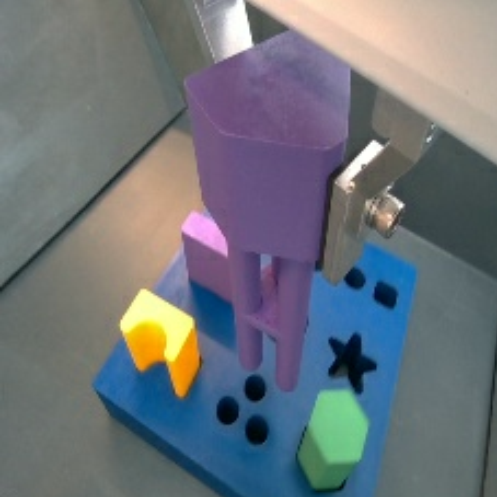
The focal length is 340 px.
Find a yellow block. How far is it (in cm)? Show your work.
Location: (154, 331)
Endpoints: (123, 316), (198, 365)
Apparent size = sqrt((198 - 123)**2 + (365 - 316)**2) = 90 px
Physical size ~ 6.5 cm
Depth = focal length * physical size / apparent size = 340 * 6.5 / 90 = 24.6 cm
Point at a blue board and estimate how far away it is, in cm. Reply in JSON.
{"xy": [266, 480], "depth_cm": 25.4}
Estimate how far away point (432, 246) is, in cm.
44.5
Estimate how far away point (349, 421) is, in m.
0.227
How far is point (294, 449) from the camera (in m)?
0.266
